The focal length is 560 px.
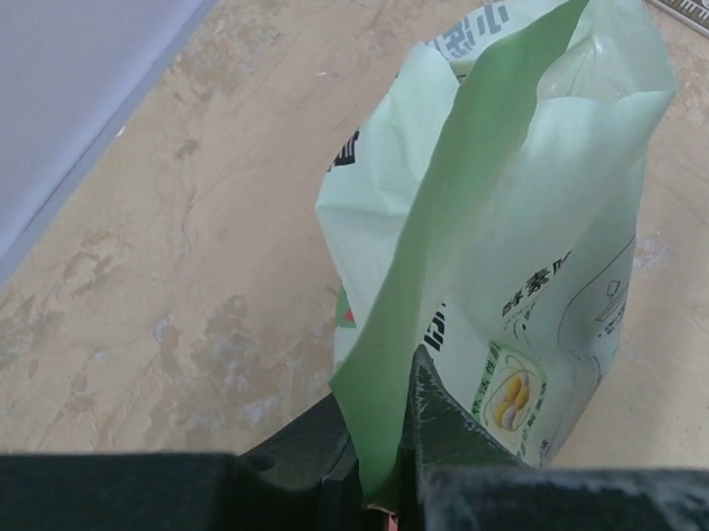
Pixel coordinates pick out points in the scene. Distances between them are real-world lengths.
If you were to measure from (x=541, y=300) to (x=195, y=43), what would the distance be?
18.21 inches

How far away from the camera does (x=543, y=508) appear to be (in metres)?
0.031

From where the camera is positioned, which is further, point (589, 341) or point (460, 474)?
point (589, 341)

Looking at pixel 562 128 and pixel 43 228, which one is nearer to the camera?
pixel 562 128

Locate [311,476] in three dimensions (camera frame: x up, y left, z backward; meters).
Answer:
(-0.025, 0.005, -0.067)

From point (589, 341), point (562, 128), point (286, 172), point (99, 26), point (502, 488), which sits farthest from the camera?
point (99, 26)

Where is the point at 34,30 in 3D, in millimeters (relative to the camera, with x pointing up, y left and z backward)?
(182, 245, -466)

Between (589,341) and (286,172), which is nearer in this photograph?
(589,341)

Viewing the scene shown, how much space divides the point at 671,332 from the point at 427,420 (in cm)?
34.8

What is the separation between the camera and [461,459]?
7.5 centimetres

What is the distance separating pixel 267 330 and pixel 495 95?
33.1 centimetres

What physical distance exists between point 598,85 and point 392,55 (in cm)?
36.6

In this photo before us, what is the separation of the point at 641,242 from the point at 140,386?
1.256ft

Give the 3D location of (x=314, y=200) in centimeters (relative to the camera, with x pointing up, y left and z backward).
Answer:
(5.3, 3.1, -46.1)

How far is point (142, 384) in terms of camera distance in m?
0.425

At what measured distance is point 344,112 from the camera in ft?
1.611

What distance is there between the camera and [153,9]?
0.548 m

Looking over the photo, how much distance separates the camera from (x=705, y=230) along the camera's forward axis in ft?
1.282

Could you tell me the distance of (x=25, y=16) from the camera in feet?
1.500

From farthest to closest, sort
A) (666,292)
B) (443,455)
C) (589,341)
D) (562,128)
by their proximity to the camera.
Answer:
(666,292), (589,341), (562,128), (443,455)

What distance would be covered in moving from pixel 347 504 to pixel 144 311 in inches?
16.37

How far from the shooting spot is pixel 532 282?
0.670 ft

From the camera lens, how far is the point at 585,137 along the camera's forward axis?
0.167m
